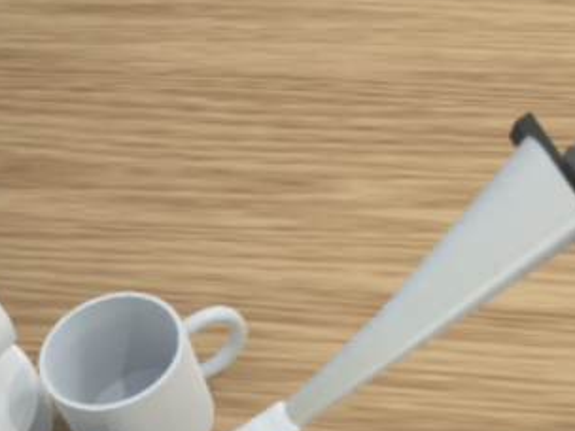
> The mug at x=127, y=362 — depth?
66.3 centimetres.
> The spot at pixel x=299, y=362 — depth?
66.1 centimetres.
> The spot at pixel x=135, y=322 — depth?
63.7 centimetres.
